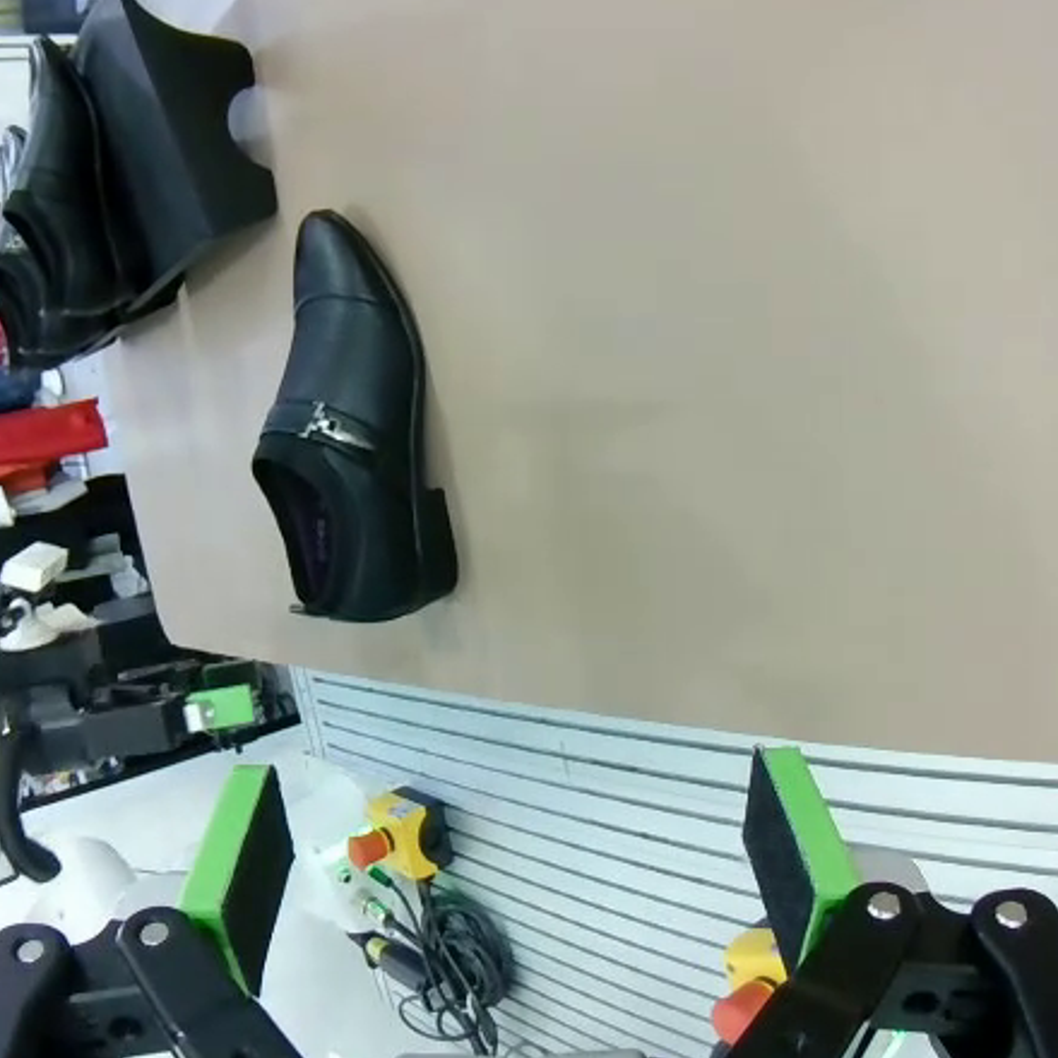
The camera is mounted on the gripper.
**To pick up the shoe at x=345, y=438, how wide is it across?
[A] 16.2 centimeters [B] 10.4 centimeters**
B

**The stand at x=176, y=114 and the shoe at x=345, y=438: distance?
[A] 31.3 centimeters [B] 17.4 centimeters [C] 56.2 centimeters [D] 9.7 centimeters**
A

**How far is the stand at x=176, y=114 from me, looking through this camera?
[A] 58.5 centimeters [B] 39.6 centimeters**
A

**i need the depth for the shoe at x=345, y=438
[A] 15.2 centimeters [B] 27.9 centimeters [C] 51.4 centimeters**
C

